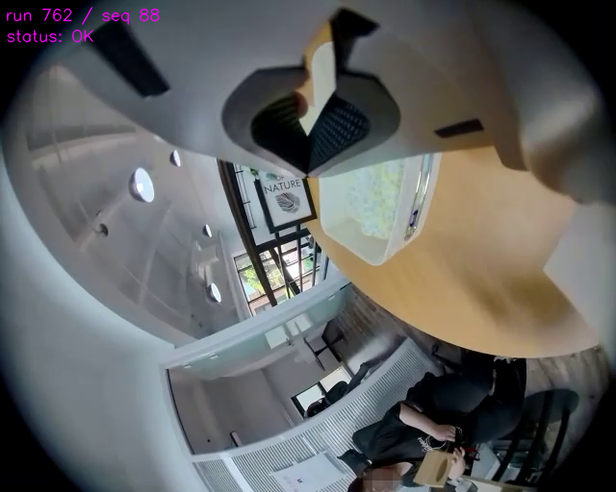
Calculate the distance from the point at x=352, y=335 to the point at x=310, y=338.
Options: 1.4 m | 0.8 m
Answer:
1.4 m
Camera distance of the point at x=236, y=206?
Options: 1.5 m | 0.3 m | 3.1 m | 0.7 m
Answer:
0.7 m
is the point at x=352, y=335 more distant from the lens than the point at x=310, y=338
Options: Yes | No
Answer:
No
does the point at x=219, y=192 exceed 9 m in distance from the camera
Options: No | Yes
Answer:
No
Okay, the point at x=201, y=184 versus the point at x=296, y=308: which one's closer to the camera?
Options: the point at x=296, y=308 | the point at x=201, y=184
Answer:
the point at x=296, y=308
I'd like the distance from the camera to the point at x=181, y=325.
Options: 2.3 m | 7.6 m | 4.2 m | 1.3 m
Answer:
2.3 m
